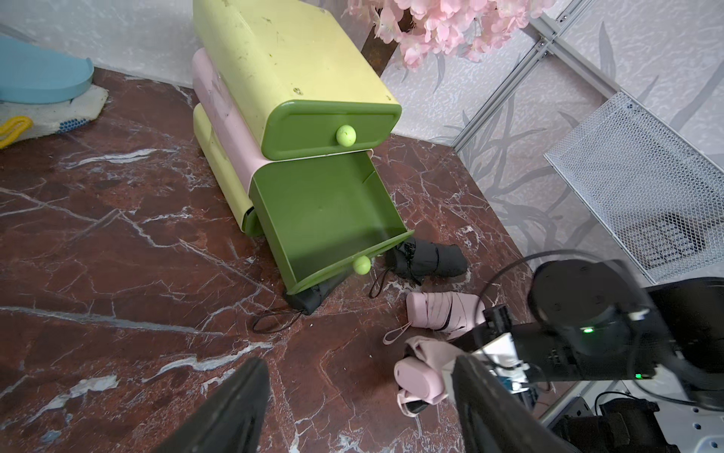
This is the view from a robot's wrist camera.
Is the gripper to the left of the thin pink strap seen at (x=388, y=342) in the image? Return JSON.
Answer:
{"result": true}
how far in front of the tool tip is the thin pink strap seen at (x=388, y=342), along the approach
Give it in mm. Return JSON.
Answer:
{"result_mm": 215}
